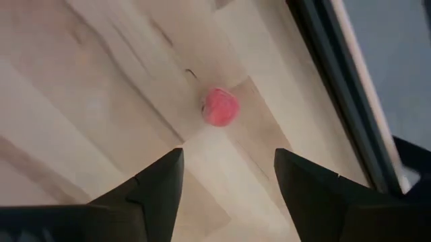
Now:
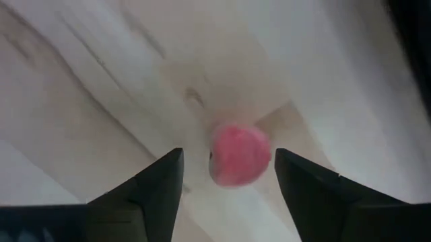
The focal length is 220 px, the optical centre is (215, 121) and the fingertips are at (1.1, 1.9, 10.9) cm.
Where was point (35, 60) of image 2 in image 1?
[85, 45]
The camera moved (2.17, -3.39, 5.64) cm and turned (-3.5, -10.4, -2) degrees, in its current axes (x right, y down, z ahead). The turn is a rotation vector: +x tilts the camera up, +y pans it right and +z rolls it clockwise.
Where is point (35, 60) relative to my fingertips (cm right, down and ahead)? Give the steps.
In image 1: (85, 45)
Lens distortion: small
With the camera's turn undone = (85, 45) rotated by (3.5, 10.4, 2) degrees = (135, 33)
Shift in x = 135 - 35 = 100 px
Pixels from centre = 135 - 215 = -80 px
Depth = (focal length * move right - pixels from centre * move ahead) / shift = (220 * 2.17 - (-80) * 5.64) / 100 = (477.4 - (-451.2)) / 100 = 928.6 / 100 = 9.3 cm
Right of the camera = (x - centre x) * depth / focal length = (35 - 215) * 9.3 / 220 = -7.6 cm
Down from the camera = (y - centre y) * depth / focal length = (60 - 121) * 9.3 / 220 = -2.6 cm
Offset = (right, down, depth) - fingertips = (-7.6, -2.6, 9.3) - (1.1, 1.9, 10.9) = (-8.7, -4.5, -1.6) cm
Between the fingers? no
